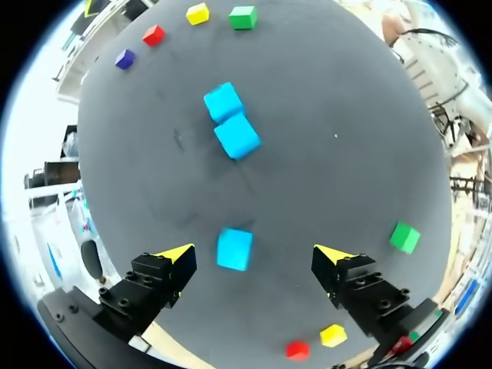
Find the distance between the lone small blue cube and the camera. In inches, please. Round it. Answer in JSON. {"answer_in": 6}
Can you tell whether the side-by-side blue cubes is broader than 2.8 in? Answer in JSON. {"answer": false}
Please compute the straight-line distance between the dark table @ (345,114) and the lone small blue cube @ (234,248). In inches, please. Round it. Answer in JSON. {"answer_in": 7}
